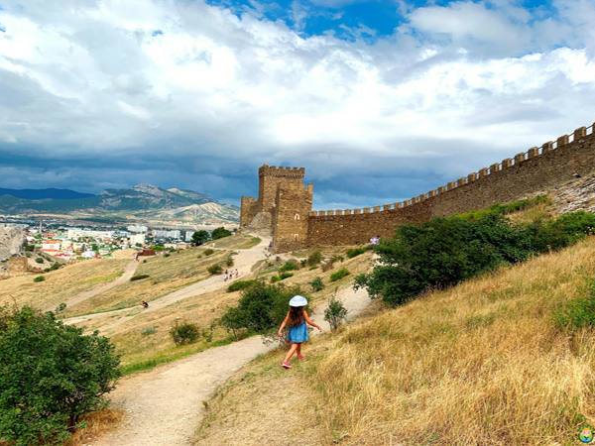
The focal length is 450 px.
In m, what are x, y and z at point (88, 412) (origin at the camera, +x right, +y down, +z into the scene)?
(-3.41, 3.11, 7.28)

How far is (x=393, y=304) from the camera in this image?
12.9 metres

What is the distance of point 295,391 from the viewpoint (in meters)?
6.75

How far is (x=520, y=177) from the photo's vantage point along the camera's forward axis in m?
24.2

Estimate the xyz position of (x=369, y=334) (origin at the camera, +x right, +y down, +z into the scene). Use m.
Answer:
(1.38, 2.14, 8.52)

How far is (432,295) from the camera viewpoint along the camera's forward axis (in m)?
11.5

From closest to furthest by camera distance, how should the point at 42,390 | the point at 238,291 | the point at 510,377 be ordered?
the point at 510,377, the point at 42,390, the point at 238,291

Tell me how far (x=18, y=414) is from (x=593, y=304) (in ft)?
27.0

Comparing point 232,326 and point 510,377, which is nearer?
point 510,377

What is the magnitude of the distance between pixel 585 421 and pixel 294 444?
293 centimetres

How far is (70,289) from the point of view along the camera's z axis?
42812 mm

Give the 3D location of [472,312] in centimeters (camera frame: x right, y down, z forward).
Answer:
(317, 163, 808)

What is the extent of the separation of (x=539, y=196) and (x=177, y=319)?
17.3 m

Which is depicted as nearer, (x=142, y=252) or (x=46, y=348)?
(x=46, y=348)

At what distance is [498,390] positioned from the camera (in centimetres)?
461

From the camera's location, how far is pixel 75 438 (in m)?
6.85

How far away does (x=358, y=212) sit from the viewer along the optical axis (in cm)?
3972

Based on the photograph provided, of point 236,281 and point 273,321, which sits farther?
point 236,281

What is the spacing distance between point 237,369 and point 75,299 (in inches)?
1309

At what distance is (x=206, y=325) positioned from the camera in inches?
740

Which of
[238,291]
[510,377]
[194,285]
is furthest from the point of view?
[194,285]

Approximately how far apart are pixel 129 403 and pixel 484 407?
21.7 ft

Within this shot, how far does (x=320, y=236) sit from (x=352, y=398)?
35867 mm
